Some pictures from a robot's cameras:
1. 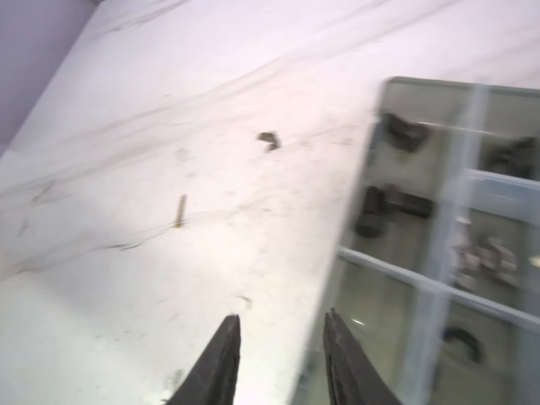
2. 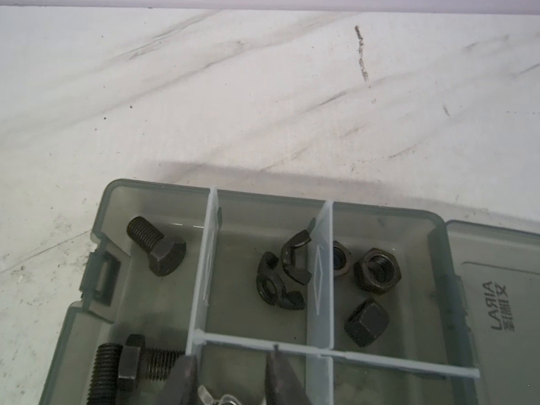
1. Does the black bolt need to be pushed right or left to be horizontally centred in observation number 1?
left
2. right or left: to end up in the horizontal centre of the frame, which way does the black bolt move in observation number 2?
right
